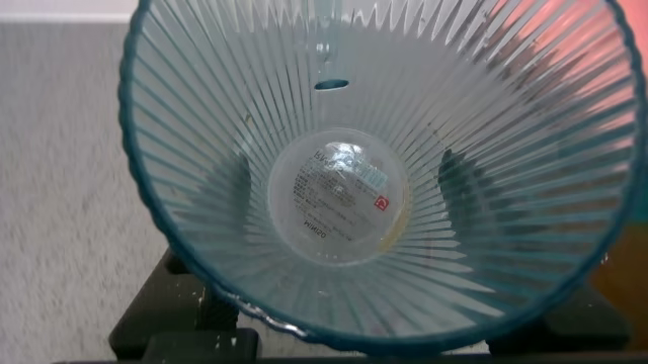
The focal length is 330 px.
Tell me: the spot at (x=47, y=240) or the spot at (x=53, y=99), which is nearer the camera?
the spot at (x=47, y=240)
Tell me: the spot at (x=64, y=242) or the spot at (x=39, y=41), which is nearer the camera?
the spot at (x=64, y=242)
Tell me: the spot at (x=115, y=244) or the spot at (x=87, y=151), which is nearer the camera?
the spot at (x=115, y=244)
